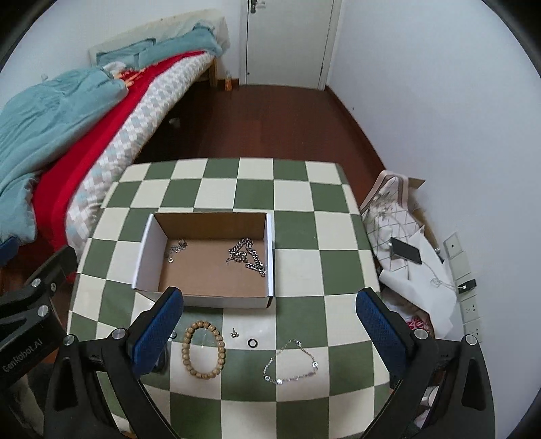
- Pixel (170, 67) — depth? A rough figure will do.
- approximately 90 centimeters
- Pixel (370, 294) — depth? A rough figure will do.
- approximately 9 centimeters
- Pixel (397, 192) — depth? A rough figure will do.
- approximately 70 centimeters
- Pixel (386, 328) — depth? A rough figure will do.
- approximately 7 centimeters
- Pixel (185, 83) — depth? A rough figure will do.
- approximately 86 centimeters
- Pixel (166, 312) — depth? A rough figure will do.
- approximately 8 centimeters
